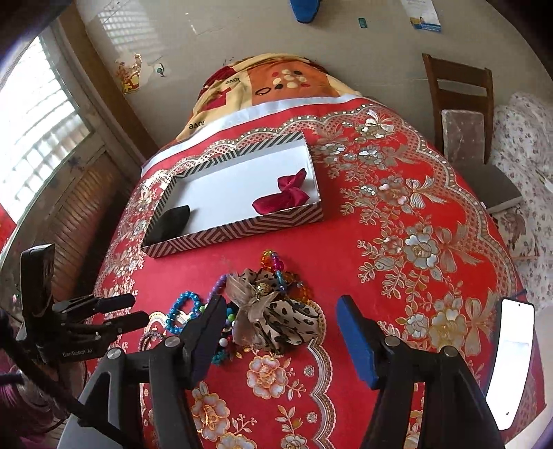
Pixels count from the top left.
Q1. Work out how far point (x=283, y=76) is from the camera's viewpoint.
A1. 20.0 inches.

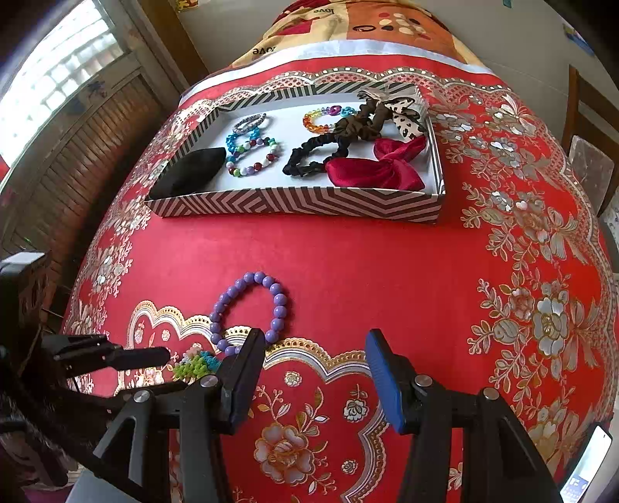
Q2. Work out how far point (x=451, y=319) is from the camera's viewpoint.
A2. 5.7 inches.

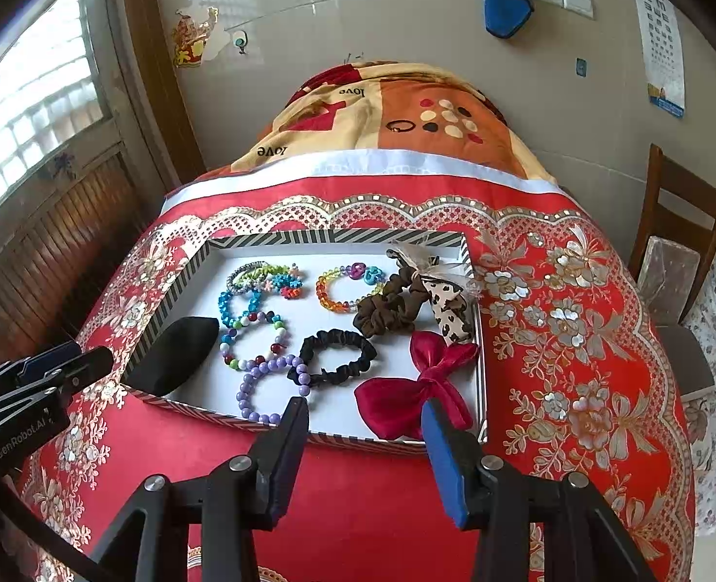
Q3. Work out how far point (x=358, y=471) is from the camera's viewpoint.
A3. 7.3 inches.

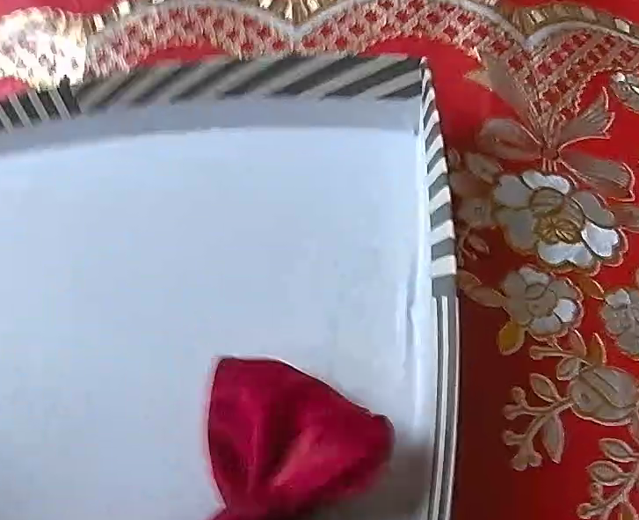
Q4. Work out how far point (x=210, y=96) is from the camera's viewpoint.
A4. 8.4 inches.

